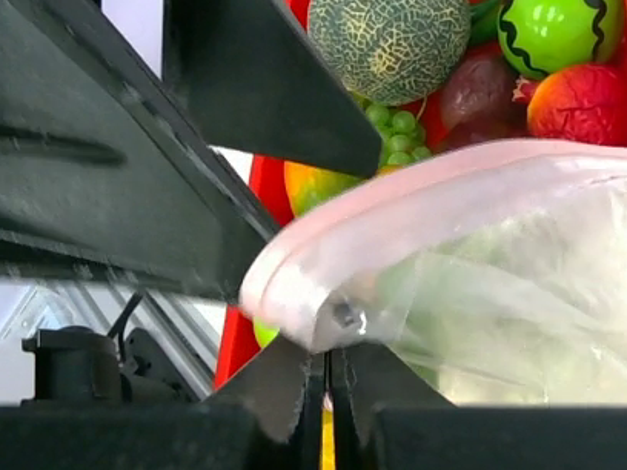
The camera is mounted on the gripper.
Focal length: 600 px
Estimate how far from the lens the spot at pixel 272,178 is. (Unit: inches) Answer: 18.7 inches.
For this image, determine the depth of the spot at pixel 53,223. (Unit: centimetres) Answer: 11.1 centimetres.
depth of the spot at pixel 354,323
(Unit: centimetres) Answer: 10.8 centimetres.
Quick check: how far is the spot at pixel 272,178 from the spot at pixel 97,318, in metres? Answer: 0.297 metres.
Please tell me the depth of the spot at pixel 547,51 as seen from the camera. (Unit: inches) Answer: 15.0 inches.
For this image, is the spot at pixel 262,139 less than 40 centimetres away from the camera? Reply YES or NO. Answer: YES.
